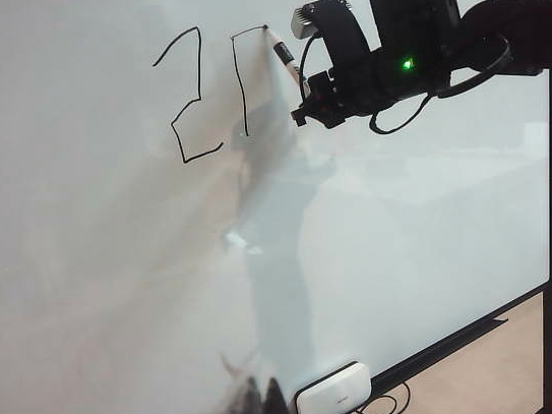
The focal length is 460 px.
(1) What is the depth value of the whiteboard near (93, 301)?
Solution: 53.4cm.
(2) Could you estimate how far the surface at (465, 313) is from the camera?
Solution: 85.3cm.
(3) Give the depth of the surface at (343, 20) relative to the camera.
Solution: 47.7cm.
(4) If you measured straight from the marker pen near (284, 57) to the whiteboard near (93, 301) with a ruler, what would you get?
Solution: 36.4cm.
(5) quick q: the surface at (239, 335) farther from cam than the surface at (82, 262)? Reply YES or NO.
Solution: YES.
(6) For the surface at (94, 221) and the surface at (421, 131), which is farther from the camera?
Solution: The surface at (421, 131).
